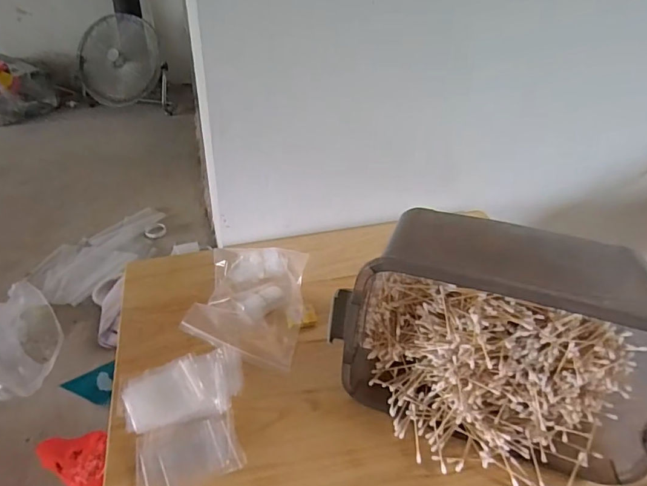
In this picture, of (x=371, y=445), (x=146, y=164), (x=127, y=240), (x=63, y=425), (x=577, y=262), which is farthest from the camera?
(x=146, y=164)

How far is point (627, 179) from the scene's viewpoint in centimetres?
119.3

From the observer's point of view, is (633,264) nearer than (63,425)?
Yes

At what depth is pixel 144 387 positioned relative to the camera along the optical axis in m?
0.608

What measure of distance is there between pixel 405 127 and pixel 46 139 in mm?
1881

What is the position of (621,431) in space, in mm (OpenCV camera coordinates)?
(395, 251, 623)

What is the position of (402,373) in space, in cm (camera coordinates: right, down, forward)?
(11.4, 19.2, 65.6)

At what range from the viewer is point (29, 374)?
112.3 centimetres

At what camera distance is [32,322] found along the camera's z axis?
4.317 ft

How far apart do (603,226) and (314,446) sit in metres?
0.963

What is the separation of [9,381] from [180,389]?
83.2 cm

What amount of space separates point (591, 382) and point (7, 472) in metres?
1.254

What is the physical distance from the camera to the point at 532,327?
0.581 m

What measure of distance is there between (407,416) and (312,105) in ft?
1.890

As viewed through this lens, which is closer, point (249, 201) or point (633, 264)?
point (633, 264)

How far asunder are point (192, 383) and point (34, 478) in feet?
2.378

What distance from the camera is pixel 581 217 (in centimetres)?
119.4

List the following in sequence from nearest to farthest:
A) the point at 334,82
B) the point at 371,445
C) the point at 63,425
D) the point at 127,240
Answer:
the point at 371,445, the point at 334,82, the point at 63,425, the point at 127,240

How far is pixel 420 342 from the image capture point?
0.618m

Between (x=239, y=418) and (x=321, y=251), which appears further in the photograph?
(x=321, y=251)

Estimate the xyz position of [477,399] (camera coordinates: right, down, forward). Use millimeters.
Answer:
(199, 204, 591)

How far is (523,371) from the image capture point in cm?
59.2

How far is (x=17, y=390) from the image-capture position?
1.107m
